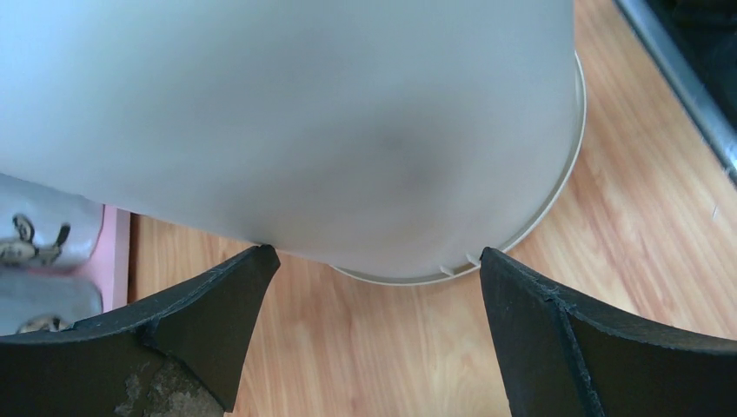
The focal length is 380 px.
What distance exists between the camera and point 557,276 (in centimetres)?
22.9

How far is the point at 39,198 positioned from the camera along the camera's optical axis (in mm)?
360

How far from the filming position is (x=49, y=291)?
13.58 inches

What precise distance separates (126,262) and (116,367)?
40.3 cm

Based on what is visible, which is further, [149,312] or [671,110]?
[671,110]

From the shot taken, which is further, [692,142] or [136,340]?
[692,142]

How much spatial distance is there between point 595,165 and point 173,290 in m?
0.238

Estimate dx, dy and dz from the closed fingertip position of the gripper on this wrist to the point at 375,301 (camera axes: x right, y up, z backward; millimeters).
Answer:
(1, -49, -130)

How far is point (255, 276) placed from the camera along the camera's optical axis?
0.450 ft

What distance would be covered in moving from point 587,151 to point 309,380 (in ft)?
0.838

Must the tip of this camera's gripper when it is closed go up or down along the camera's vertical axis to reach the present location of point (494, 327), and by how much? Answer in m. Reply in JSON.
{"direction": "down", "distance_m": 0.024}

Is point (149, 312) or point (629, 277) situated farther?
point (629, 277)

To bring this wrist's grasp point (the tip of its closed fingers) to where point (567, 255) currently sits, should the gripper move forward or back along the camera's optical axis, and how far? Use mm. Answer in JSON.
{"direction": "forward", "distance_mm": 79}

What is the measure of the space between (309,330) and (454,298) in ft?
0.393

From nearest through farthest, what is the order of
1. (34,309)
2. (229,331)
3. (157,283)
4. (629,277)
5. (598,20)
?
(229,331), (629,277), (598,20), (34,309), (157,283)

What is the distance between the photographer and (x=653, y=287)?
20.6 centimetres

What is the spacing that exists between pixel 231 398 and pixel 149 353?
2.09 inches

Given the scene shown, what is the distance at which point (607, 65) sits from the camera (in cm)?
24.2

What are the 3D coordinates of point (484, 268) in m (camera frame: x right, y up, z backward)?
(0.043, -0.022, -0.147)

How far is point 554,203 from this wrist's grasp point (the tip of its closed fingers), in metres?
0.148

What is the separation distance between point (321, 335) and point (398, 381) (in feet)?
0.232

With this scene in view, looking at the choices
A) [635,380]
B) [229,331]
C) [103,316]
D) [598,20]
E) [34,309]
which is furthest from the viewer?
[34,309]

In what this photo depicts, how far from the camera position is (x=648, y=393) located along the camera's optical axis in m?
0.060

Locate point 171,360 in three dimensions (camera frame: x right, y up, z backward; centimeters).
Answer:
(-4.4, -3.2, -8.1)

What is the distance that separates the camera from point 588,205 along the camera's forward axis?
0.229 metres

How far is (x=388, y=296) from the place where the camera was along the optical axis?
10.83 inches

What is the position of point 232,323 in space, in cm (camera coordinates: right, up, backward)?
(-4.4, -3.4, -11.6)
